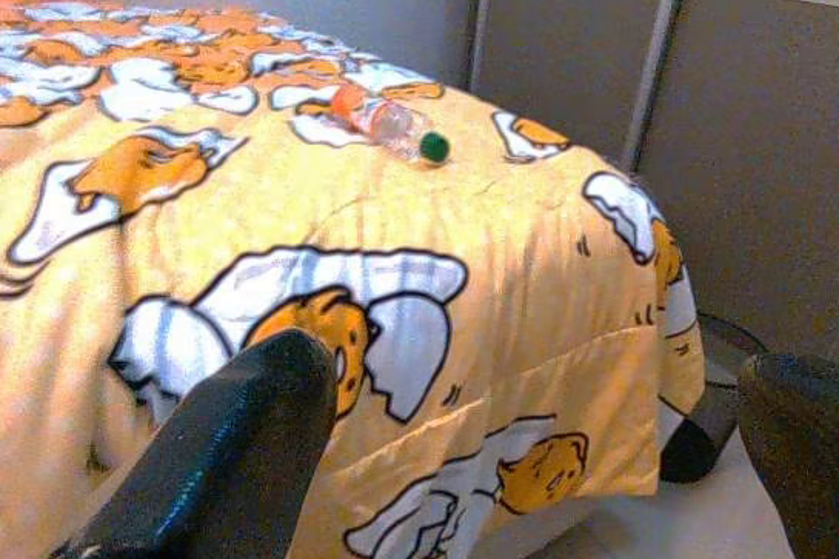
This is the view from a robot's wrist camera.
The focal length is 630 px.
The real width of the bottle @ (397, 128) is roughly 5.0 cm.
From where the picture was taken, the bottle @ (397, 128) is about 67.7 cm away.
